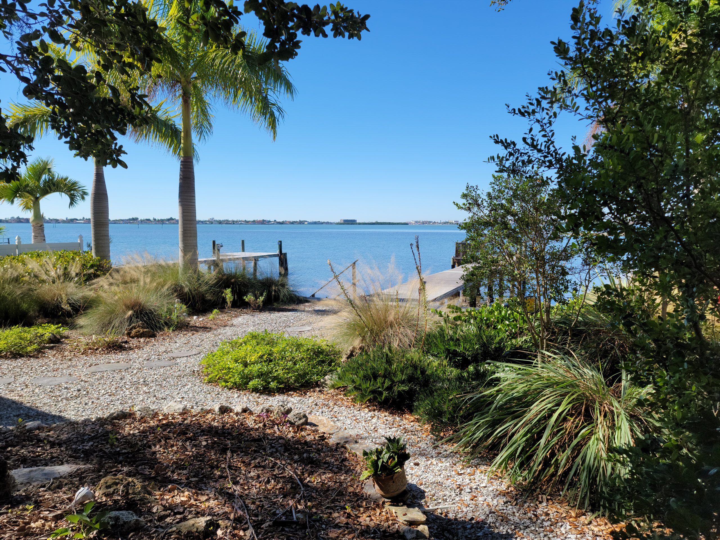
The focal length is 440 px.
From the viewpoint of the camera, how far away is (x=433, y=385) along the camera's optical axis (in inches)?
149

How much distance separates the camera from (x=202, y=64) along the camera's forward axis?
932 centimetres

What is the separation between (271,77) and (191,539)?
936cm

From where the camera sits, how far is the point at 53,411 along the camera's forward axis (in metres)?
4.00

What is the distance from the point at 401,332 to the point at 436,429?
5.29 ft

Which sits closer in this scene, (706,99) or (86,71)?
(706,99)

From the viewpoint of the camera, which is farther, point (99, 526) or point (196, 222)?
point (196, 222)

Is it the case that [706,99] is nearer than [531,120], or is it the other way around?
[706,99]

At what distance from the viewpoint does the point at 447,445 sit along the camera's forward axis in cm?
316

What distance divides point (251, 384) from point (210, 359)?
1.08 meters

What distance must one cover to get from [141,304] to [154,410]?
13.8ft

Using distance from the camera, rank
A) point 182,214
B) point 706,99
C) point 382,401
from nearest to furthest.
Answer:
1. point 706,99
2. point 382,401
3. point 182,214

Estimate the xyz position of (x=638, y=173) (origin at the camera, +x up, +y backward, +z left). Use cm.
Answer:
(25, -115, -73)

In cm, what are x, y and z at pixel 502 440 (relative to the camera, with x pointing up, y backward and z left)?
(-115, -297, -96)

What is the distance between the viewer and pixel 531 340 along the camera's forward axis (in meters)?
4.18

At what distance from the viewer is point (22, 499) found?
200 cm

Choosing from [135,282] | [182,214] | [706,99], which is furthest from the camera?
[182,214]

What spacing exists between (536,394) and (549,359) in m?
0.88

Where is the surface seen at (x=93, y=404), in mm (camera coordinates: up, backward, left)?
(-1277, -4168, 2526)

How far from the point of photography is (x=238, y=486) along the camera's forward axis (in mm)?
2324

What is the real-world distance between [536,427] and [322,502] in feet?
4.80

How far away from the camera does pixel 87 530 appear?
1.72m

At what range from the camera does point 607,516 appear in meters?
2.28
